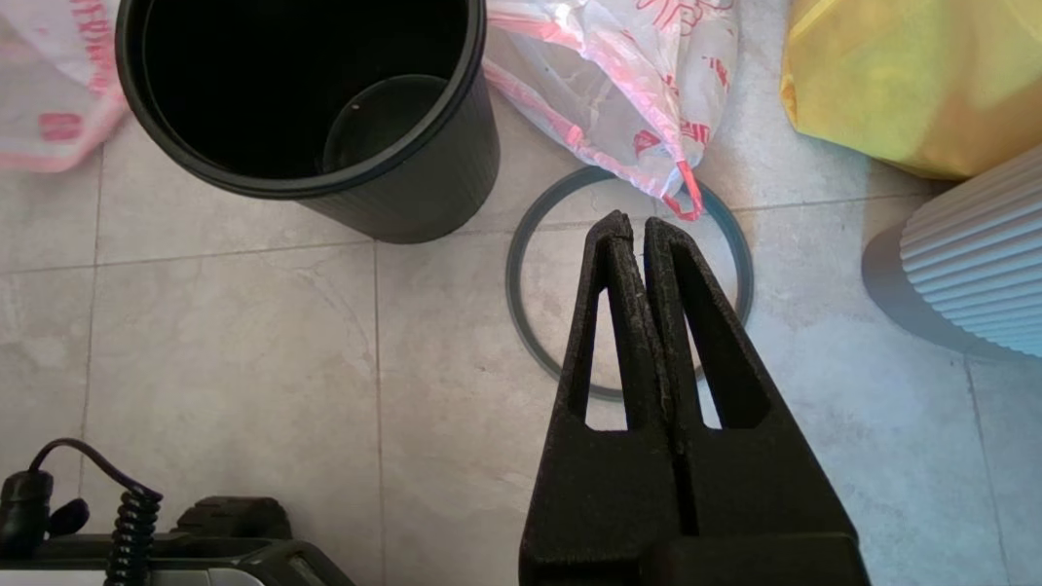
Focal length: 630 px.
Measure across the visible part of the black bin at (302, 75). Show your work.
Real size ~ 25.4 cm
Opposite edges: (120, 75), (482, 75)
Size in pixels = 482 - 120 = 362 px
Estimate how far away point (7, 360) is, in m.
0.656
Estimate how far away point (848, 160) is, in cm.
68.2
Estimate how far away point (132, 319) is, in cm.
66.2
